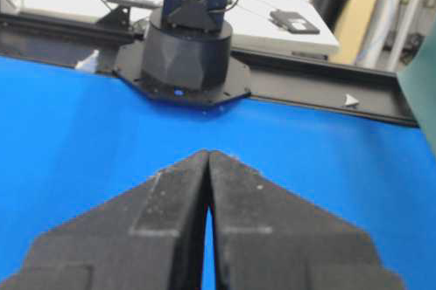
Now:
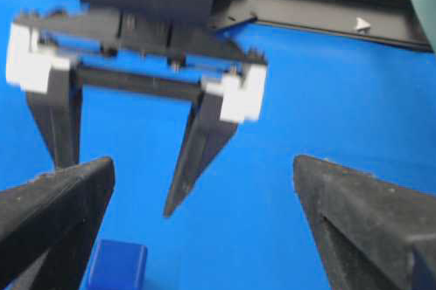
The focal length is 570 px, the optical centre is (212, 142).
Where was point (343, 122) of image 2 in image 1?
[334, 193]
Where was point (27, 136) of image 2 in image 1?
[29, 204]
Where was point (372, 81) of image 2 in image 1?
[361, 154]
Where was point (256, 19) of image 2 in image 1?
[249, 95]
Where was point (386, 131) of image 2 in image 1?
[375, 202]
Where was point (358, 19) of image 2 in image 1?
[347, 96]
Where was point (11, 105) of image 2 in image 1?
[15, 173]
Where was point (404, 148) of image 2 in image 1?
[393, 219]
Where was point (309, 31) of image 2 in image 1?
[300, 106]
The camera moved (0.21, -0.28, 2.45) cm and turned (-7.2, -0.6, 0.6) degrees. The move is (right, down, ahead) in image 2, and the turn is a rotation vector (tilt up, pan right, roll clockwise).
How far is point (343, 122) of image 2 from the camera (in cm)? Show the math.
In image 1: (334, 193)
Lens distortion: small
With the camera's turn undone = (334, 193) rotated by (7.2, 0.6, -0.6) degrees = (340, 120)
Shift in x = 340 - 343 = -3 px, too small to triangulate
Depth by eye ≈ 64.3 cm
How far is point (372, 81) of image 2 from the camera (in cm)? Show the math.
In image 1: (361, 154)
Lens distortion: small
With the camera's turn undone = (361, 154) rotated by (7.2, 0.6, -0.6) degrees = (368, 80)
Shift in x = 368 - 372 = -4 px, too small to triangulate
Depth by eye ≈ 71.8 cm
